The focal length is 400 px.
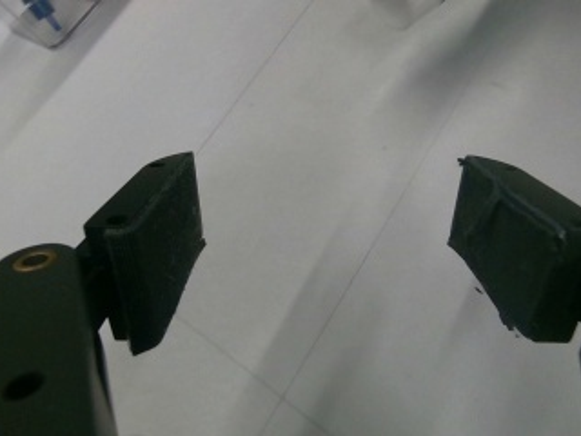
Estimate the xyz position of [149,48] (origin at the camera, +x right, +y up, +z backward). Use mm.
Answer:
(-79, 96, -224)

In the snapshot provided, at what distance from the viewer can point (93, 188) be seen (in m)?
0.196

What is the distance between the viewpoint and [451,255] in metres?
0.136

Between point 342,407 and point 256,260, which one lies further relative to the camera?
point 256,260

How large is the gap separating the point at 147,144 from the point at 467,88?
0.488ft

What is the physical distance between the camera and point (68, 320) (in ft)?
0.203

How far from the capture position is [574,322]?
0.078 meters

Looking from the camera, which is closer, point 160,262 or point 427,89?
point 160,262

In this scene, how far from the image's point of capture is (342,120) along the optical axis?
6.68 inches

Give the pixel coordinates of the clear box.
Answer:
[53,20]

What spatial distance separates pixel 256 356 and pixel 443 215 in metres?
0.085

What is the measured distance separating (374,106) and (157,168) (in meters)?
0.102

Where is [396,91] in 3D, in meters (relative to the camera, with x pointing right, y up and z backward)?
(0.046, 0.054, -0.167)

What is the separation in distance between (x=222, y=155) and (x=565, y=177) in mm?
137

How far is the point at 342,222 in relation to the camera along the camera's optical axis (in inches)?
6.00

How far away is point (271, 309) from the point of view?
0.148 meters

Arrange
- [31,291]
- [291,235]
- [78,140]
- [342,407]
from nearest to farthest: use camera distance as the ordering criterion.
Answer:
[31,291]
[342,407]
[291,235]
[78,140]

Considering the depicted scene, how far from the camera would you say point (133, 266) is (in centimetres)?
7.8
